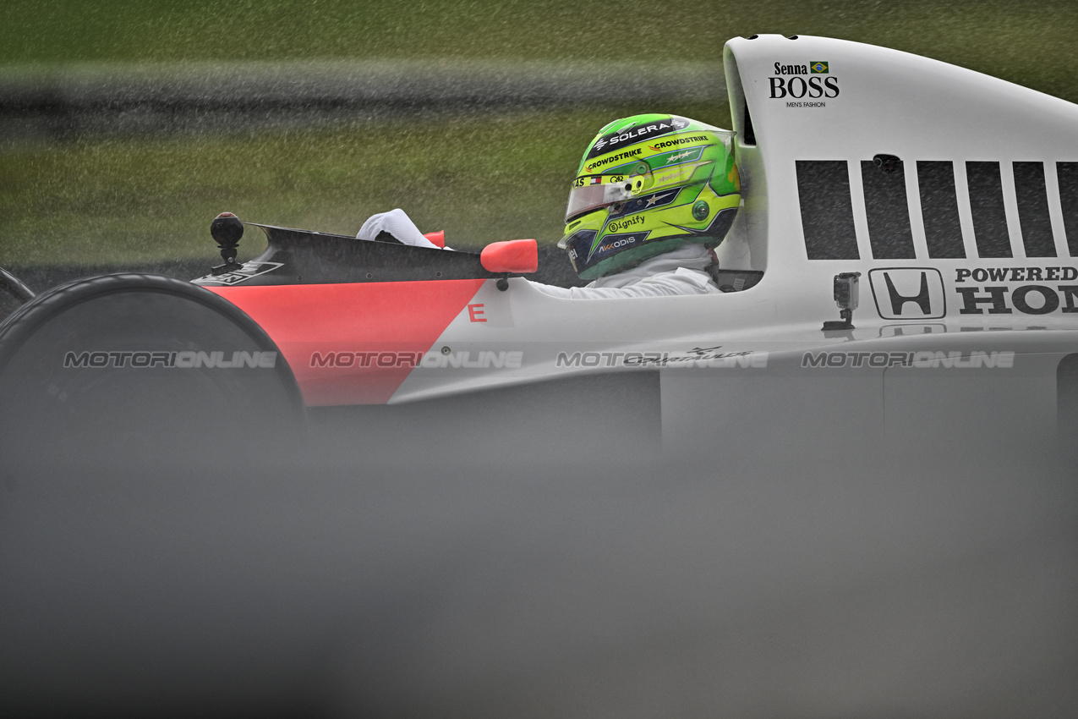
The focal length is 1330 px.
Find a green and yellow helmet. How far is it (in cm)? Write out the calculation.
Position in the image: (650, 192)
Endpoints: (560, 246), (732, 140)
Span in the image = sqrt((732 - 560)**2 + (246 - 140)**2) = 202 px
Real span ~ 38.5 cm
Distance = focal length * real span / span in the image = 1330 * 38.5 / 202 = 253.5 cm
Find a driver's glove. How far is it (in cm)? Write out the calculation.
Position in the image: (399, 231)
Endpoints: (363, 223), (444, 240)
Span in the image = sqrt((444 - 363)**2 + (240 - 223)**2) = 83 px
Real span ~ 14.7 cm
Distance = focal length * real span / span in the image = 1330 * 14.7 / 83 = 235.6 cm
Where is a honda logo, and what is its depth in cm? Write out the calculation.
Position in the image: (908, 292)
Endpoints: (869, 283), (944, 299)
Span in the image = sqrt((944 - 869)**2 + (299 - 283)**2) = 77 px
Real span ~ 13.3 cm
Distance = focal length * real span / span in the image = 1330 * 13.3 / 77 = 229.7 cm
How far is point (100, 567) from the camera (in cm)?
181.4
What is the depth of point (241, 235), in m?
2.302
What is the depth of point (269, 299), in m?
2.238
